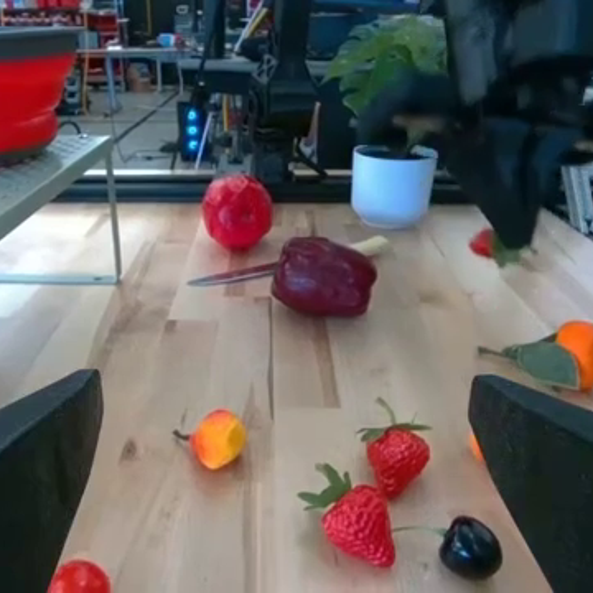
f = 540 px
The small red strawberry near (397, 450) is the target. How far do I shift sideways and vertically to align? Move the gripper 2.8 inches right and 4.4 inches down.
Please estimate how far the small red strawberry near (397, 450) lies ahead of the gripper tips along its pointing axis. Looks like 5.4 inches.
